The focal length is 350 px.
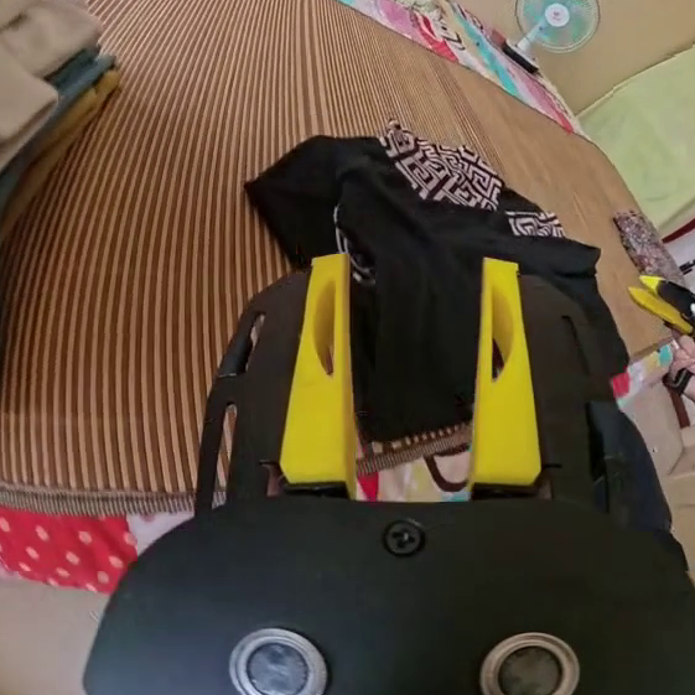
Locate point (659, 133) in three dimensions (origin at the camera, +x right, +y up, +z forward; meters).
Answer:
(1.991, 1.301, 1.337)

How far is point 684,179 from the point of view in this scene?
4.274 feet

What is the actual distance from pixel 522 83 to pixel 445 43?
1.466ft

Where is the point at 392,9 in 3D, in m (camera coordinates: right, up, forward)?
(0.081, 1.005, 0.723)

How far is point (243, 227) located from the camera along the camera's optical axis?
303 mm

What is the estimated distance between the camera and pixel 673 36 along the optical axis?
3.007 feet

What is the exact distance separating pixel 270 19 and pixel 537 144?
76.1 cm

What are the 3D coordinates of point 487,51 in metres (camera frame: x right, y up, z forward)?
(0.515, 1.162, 0.970)

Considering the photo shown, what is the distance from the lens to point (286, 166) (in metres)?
0.313

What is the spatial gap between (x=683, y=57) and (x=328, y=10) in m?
2.563

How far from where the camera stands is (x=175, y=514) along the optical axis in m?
0.218

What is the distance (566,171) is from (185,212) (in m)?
1.006

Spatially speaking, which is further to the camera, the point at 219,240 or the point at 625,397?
the point at 625,397

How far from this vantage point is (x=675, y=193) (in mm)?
1380

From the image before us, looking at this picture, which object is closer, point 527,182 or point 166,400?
point 166,400

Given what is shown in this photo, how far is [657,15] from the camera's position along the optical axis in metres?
0.830

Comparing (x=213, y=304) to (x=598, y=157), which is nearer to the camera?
(x=213, y=304)

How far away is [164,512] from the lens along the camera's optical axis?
0.216 meters

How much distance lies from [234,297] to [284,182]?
12.2cm

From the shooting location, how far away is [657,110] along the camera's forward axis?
1.294m

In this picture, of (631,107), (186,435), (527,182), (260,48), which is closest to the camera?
(186,435)

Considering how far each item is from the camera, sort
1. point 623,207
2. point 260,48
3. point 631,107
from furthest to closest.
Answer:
point 631,107, point 623,207, point 260,48

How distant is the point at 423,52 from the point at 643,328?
35.86 inches
